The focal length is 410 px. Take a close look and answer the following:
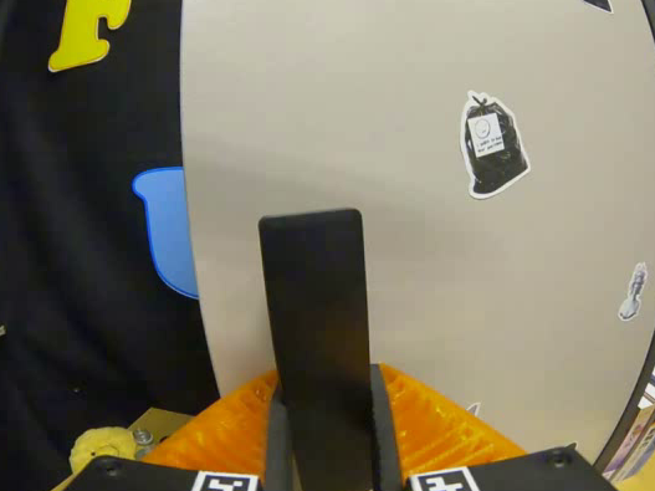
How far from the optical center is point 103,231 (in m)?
0.74

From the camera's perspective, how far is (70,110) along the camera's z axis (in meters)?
0.69

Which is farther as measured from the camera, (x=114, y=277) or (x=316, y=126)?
(x=114, y=277)

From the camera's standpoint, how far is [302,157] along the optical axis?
158mm

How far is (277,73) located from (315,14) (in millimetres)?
37

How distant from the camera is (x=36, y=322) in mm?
753

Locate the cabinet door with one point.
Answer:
[402,107]

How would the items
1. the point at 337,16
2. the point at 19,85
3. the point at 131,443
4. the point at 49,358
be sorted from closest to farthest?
the point at 337,16 < the point at 131,443 < the point at 19,85 < the point at 49,358

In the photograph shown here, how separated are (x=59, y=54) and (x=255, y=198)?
2.903 ft

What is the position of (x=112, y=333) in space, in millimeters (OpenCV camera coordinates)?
(-458, 230, 774)

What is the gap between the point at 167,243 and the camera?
0.74m

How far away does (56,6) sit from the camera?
2.088ft

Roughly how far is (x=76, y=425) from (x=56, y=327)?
12.94 inches

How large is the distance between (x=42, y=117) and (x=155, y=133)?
295 mm

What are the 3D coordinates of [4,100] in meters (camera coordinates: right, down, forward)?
(-0.758, -0.352, 0.663)

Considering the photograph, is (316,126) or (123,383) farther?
(123,383)

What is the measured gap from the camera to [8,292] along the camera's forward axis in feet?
2.40

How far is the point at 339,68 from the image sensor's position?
0.15 metres
